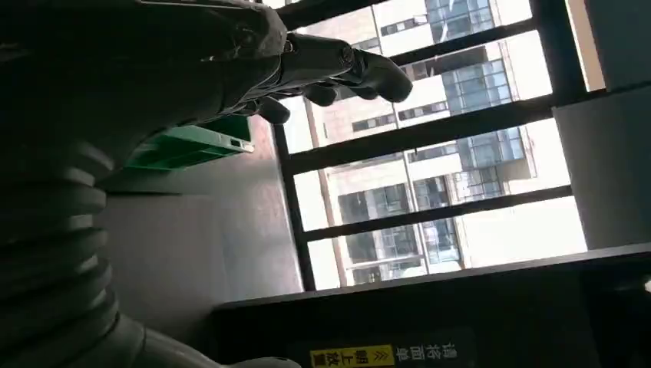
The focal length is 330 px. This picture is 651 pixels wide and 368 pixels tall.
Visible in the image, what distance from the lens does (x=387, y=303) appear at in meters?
0.343

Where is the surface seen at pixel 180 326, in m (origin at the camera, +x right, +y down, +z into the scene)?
(-0.158, 0.150, 0.345)

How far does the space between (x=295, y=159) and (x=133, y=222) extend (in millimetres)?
2571

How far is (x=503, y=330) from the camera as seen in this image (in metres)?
0.311

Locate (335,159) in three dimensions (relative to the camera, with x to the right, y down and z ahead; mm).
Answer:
(41, -213, 2765)

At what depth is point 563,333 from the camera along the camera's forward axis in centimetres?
29.7

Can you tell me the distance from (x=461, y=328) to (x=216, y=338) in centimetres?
28.1

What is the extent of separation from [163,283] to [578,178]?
6.958 ft

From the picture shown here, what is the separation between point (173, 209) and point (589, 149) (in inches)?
84.82

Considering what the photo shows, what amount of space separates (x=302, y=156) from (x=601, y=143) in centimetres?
202.5

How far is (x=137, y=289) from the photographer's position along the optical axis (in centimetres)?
29.8

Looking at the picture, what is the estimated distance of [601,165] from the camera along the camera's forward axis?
1764 millimetres

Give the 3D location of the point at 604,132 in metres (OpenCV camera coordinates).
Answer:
(1.502, -0.292, 1.784)

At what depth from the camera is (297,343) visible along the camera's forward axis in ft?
1.192

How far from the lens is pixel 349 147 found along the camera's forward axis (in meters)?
2.725

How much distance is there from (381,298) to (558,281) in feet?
0.545

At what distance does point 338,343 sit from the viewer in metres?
0.351

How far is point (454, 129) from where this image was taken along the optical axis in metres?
2.460
